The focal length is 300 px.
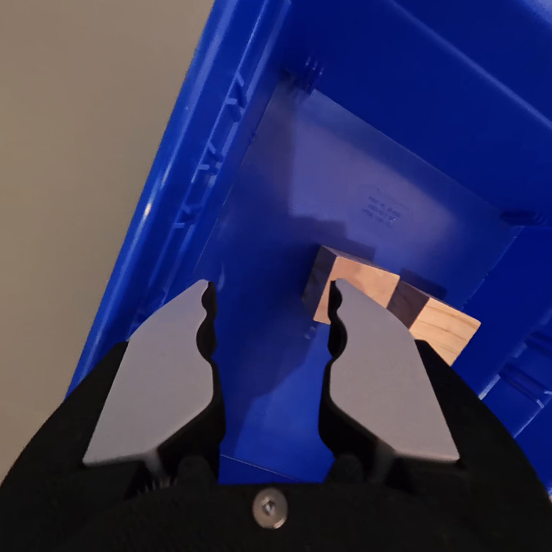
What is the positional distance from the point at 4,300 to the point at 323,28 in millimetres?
236

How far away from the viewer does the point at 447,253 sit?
0.676 ft

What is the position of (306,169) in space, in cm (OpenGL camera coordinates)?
(1.8, 6.3, -18.6)

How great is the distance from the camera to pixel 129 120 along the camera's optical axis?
174 mm

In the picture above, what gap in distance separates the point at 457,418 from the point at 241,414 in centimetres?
19.2

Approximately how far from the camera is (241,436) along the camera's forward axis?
0.23m

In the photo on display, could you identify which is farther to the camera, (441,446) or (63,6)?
(63,6)

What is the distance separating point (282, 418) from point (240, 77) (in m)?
0.22

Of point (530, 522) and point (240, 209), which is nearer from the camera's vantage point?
point (530, 522)

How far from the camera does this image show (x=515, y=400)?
6.42 inches

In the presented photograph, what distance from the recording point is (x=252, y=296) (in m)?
0.20

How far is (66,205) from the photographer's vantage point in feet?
0.60

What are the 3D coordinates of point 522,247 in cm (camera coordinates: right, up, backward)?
(16.1, 1.7, -19.9)

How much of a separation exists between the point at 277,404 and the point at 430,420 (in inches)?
7.07

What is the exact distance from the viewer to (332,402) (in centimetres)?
7.1

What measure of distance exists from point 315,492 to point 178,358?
5.1 centimetres

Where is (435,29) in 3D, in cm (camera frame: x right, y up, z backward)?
(5.2, 7.9, -10.5)

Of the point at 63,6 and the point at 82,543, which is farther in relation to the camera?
the point at 63,6

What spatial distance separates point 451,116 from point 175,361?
6.03 inches

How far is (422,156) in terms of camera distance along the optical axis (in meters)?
0.19

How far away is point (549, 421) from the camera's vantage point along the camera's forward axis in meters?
0.15
